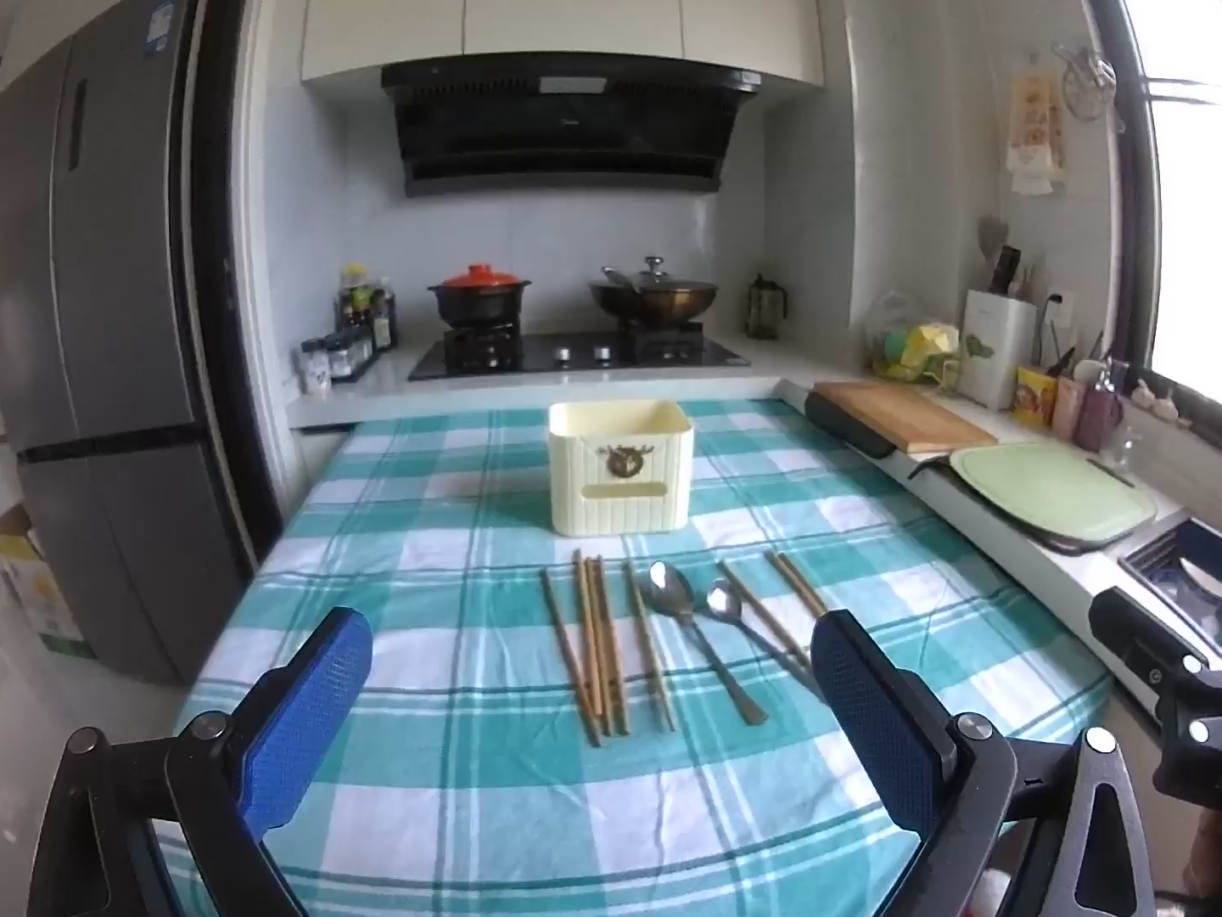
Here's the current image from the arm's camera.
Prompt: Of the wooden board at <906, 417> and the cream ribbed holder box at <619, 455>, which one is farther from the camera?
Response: the wooden board

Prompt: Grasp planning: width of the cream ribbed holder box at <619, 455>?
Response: approx. 6.2 inches

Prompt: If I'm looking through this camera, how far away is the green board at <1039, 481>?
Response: approx. 21.3 inches

